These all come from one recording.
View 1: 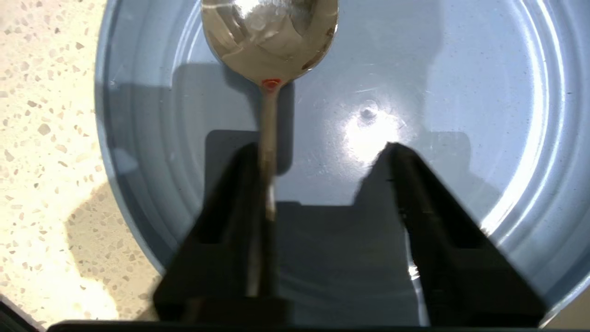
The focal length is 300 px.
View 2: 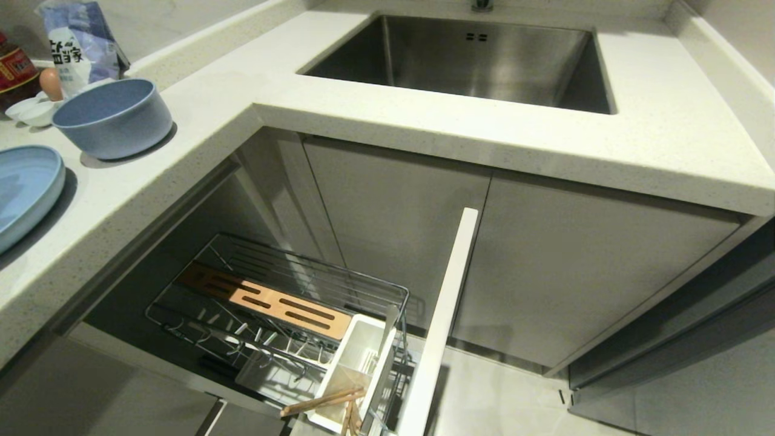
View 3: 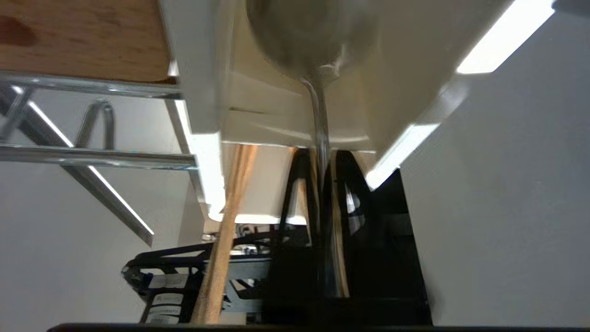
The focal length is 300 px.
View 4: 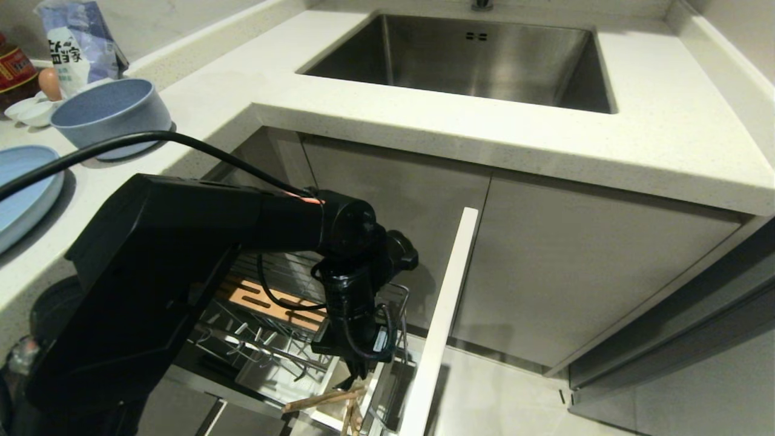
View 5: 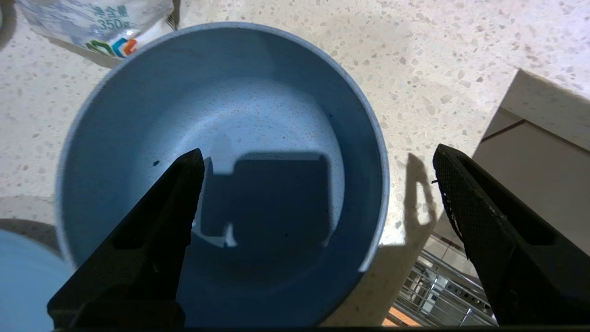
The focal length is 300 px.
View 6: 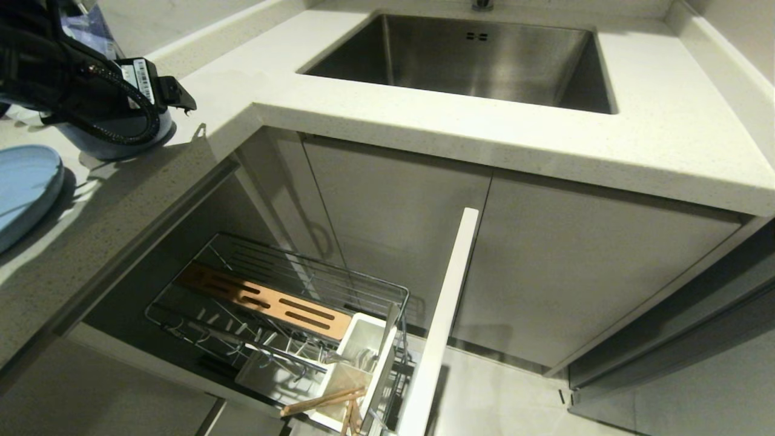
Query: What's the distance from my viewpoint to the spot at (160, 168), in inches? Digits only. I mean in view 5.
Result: 6.0
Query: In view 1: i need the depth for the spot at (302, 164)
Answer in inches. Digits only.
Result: 4.9
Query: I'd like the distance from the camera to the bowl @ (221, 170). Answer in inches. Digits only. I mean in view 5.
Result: 6.3
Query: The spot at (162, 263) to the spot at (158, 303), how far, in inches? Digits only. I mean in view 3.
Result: 2.1
